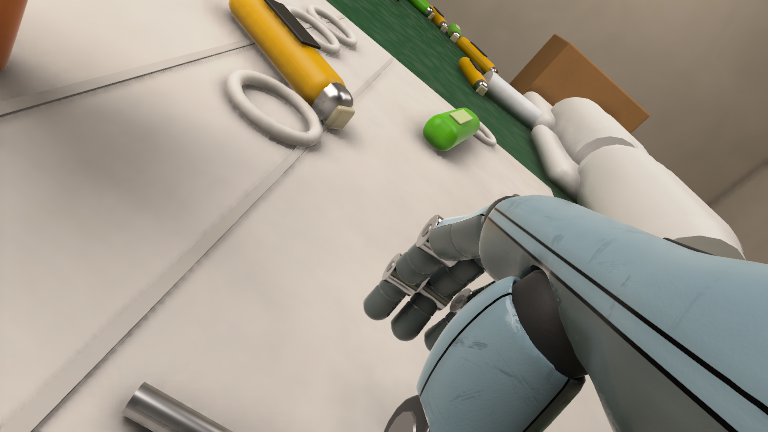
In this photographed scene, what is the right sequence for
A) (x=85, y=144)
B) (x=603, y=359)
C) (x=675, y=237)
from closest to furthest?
(x=603, y=359), (x=85, y=144), (x=675, y=237)

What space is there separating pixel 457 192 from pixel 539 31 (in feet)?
6.781

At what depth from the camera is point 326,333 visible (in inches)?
11.87

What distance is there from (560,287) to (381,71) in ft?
2.625

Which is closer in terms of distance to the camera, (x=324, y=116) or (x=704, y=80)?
(x=324, y=116)

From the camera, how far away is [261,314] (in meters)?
0.279

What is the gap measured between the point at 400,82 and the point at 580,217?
81.5 cm

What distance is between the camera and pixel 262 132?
0.430 m

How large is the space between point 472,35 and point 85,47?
234.2 cm

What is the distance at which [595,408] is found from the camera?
0.461m

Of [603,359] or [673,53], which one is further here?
[673,53]

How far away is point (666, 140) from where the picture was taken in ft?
8.264

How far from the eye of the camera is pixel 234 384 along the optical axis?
0.774 feet

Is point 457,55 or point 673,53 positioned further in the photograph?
point 673,53

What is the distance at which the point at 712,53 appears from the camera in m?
2.311

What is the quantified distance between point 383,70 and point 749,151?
2.492 meters

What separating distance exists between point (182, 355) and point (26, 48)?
23.8cm

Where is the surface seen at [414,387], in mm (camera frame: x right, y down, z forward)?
(20, 114, 318)

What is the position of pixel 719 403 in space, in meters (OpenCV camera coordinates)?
(0.039, 0.022, 0.056)

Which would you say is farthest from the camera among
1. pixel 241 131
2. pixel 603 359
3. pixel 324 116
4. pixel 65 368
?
pixel 324 116

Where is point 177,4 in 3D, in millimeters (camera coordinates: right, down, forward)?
(-220, -225, 508)

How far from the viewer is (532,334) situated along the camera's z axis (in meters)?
0.101

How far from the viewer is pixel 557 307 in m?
0.098
